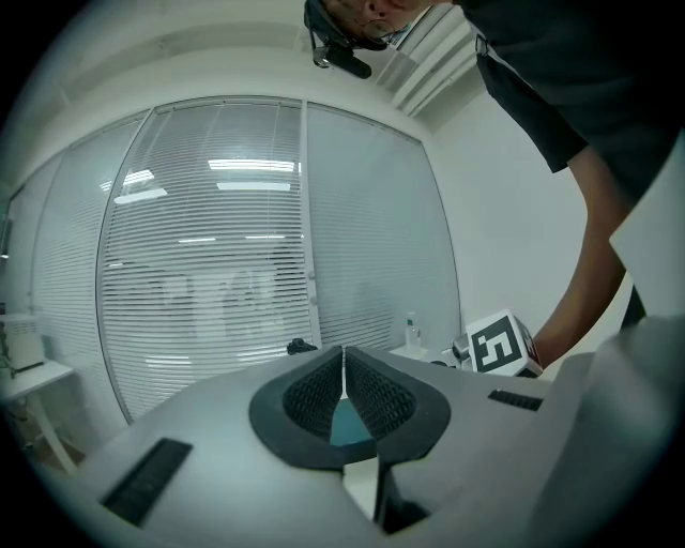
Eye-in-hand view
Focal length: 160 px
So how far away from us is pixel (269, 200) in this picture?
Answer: I'd estimate 0.668 metres.
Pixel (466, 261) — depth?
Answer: Looks like 1.087 metres.
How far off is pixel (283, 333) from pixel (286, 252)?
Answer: Roughly 0.348 metres in a straight line.
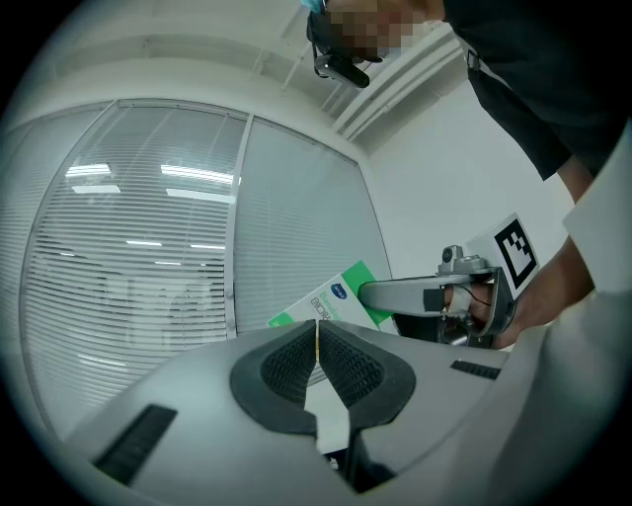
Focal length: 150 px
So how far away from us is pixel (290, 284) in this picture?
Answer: I'd estimate 0.646 metres.
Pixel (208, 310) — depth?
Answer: Looks like 0.441 metres.
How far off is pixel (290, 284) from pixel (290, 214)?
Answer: Roughly 0.355 metres in a straight line.
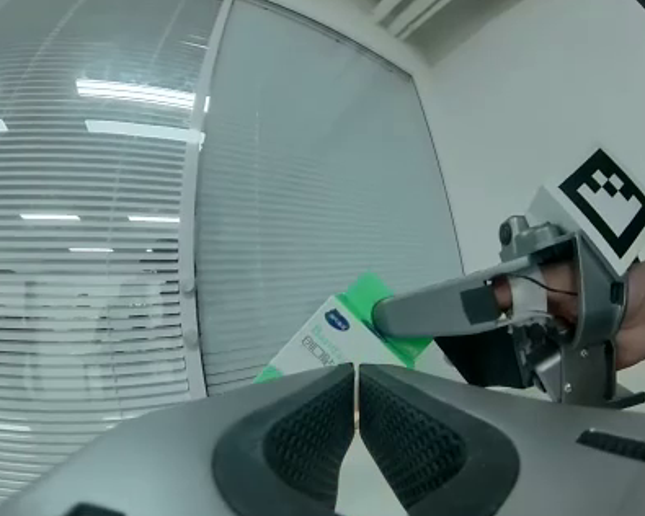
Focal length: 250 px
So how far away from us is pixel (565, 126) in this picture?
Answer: I'd estimate 0.709 metres.
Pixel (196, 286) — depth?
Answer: Looks like 0.526 metres.
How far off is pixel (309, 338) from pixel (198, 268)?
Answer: Roughly 0.469 metres in a straight line.
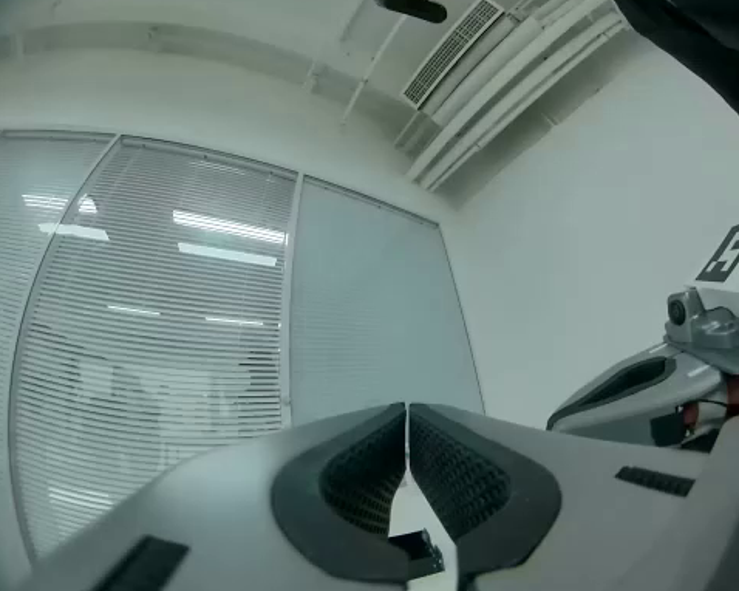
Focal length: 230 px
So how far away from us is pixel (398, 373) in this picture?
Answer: I'd estimate 1.107 metres.
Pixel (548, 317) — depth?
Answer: Looks like 1.089 metres.
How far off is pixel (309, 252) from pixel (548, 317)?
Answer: Roughly 1.348 metres in a straight line.
